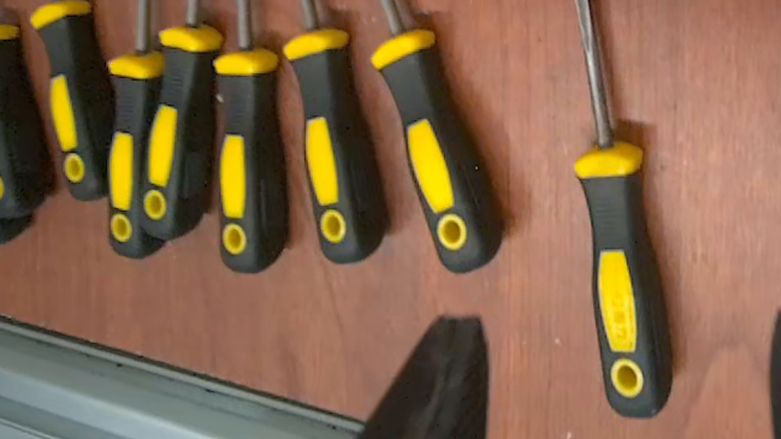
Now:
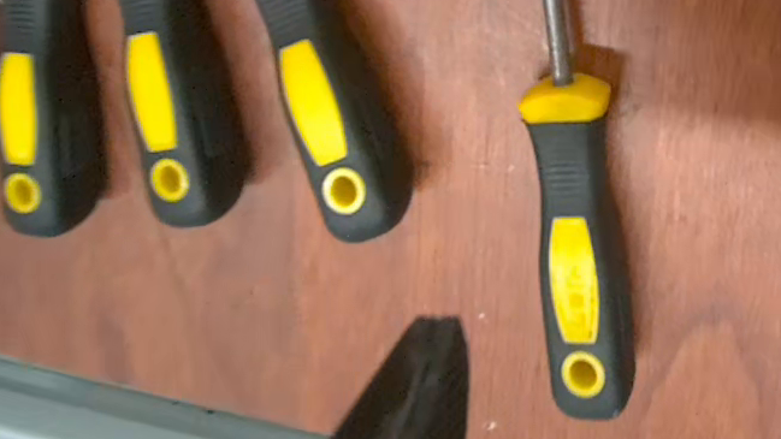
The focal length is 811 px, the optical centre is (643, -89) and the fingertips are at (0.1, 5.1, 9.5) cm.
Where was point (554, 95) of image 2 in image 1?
[599, 156]
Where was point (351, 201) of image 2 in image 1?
[457, 239]
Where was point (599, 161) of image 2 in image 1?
[636, 208]
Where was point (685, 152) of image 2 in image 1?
[702, 202]
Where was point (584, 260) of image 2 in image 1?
[624, 284]
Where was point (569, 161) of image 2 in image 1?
[611, 207]
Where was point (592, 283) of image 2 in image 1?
[631, 302]
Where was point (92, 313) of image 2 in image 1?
[276, 341]
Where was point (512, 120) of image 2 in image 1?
[572, 179]
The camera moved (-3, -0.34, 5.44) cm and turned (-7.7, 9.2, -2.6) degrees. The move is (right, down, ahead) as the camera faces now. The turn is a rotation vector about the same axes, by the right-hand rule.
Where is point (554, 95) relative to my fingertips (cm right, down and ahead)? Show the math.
Match in image 1: (599, 156)
Lens distortion: small
Without the rotation = (599, 156) rotated by (7.7, -9.2, 2.6) degrees = (461, 40)
Shift in x = 461 − 554 = -93 px
Pixels from centre = 461 − 643 = -182 px
Depth = (focal length × move right − pixels from centre × move ahead) / shift = (811 × (-3) − (-182) × 5.44) / (-93) = (-2433 − (-990.08)) / (-93) = -1442.92 / (-93) = 15.5 cm
Right of the camera ≈ -1.7 cm
Down from the camera ≈ 3.3 cm
From the fingertips = (right, down, depth) − fingertips = (-1.7, 3.3, 15.5) − (0.1, 5.1, 9.5) = (-1.8, -1.8, 6.0) cm
Between the fingers? no
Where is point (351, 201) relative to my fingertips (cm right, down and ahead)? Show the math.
Match in image 1: (457, 239)
Lens distortion: small, but non-square pixels can throw off triangulation
Depth by eye ≈ 15.8 cm
Right of the camera ≈ -5.7 cm
Down from the camera ≈ 5.3 cm
From the fingertips = (right, down, depth) − fingertips = (-5.7, 5.3, 15.8) − (0.1, 5.1, 9.5) = (-5.8, 0.2, 6.3) cm
Between the fingers? no
